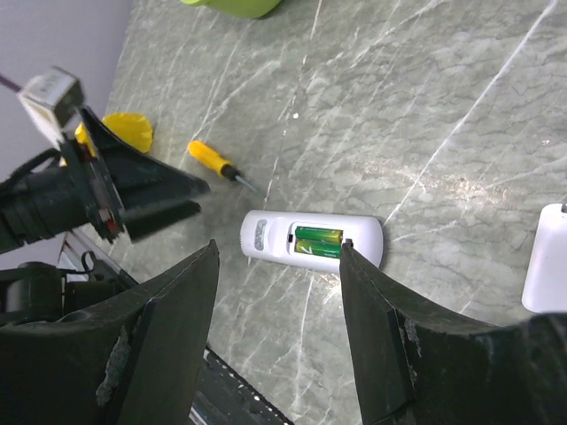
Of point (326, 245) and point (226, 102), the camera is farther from point (226, 102).
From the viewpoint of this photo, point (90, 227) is 64.3 cm away.
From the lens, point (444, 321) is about 7.1 cm away.
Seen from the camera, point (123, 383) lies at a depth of 6.6 cm.
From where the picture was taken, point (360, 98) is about 28.7 cm away.
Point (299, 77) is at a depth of 33.8 cm.
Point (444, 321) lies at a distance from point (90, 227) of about 69.9 cm.
